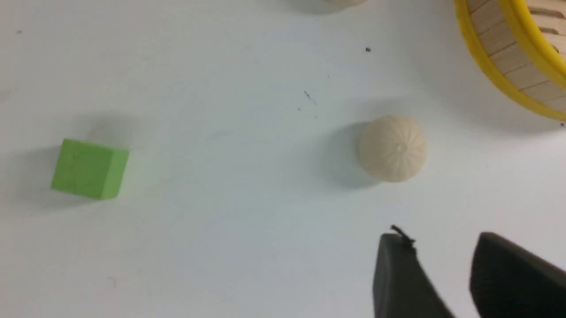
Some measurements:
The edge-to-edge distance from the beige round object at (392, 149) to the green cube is 175 millimetres.
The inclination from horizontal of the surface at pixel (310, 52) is 0°.
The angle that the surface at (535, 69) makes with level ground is 87°.
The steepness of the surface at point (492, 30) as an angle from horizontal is 87°.
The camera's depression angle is 84°.
